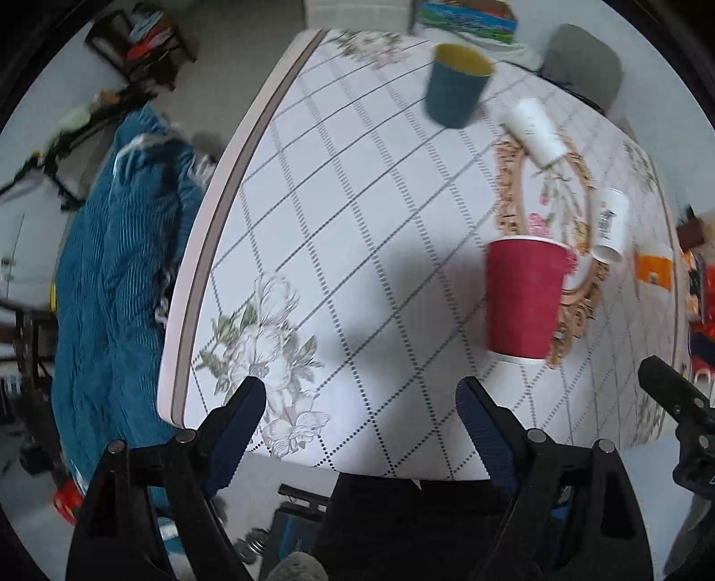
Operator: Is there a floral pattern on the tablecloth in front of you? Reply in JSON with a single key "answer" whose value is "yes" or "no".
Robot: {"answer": "yes"}
Operator: How far does the red ribbed paper cup at pixel x=525, y=297 lie from the point of view of this shot, in metres? A rough figure will do.
Robot: The z-distance from the camera to the red ribbed paper cup at pixel x=525, y=297 is 0.21 m.
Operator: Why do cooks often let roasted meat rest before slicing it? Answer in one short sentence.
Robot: Resting helps the meat keep more of its juices when it is cut.
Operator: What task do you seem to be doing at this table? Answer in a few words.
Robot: Handling or arranging paper cups
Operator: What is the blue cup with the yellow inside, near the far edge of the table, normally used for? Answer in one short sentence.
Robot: It is normally used for holding drinks.
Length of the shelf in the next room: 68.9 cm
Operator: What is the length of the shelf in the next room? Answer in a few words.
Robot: 68.9 cm
